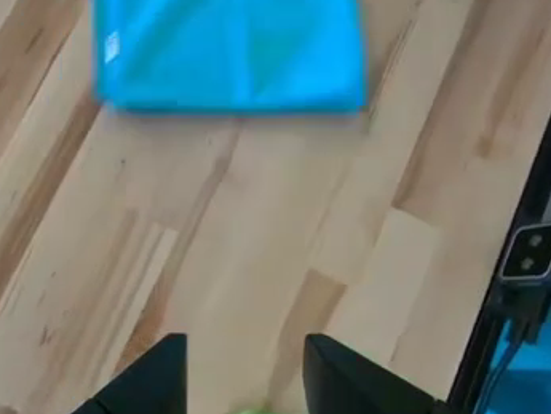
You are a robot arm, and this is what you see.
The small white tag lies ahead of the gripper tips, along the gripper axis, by 299 mm.
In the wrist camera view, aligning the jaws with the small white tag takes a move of 77 mm to the left and 79 mm up.
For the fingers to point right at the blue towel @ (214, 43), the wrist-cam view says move up.
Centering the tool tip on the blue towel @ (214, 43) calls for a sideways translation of 5 mm to the left.
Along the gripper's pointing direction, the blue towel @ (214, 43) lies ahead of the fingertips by 308 mm.
